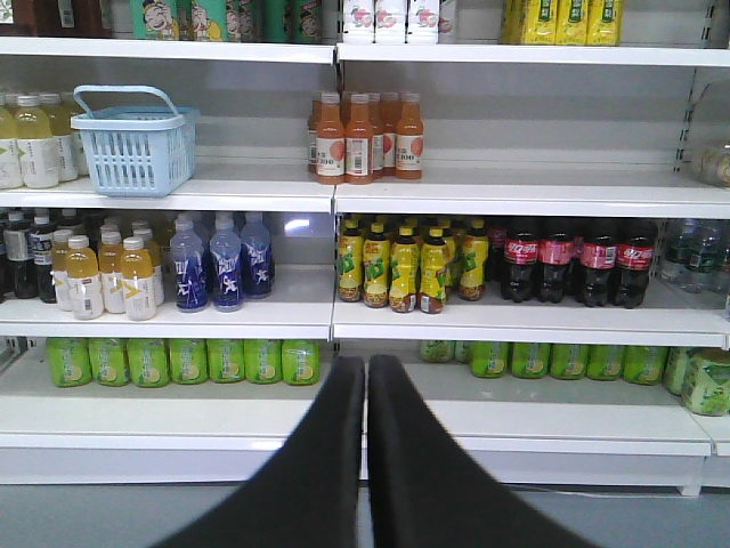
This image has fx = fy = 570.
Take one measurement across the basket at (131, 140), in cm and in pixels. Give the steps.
True size ≈ 23.6 cm
Edge pixels: (82, 139), (193, 142)
Size in the image = √((193 − 82)² + (142 − 139)²) = 111 px
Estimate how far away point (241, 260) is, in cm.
136.1
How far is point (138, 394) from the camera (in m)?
1.431
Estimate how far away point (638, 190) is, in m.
1.282
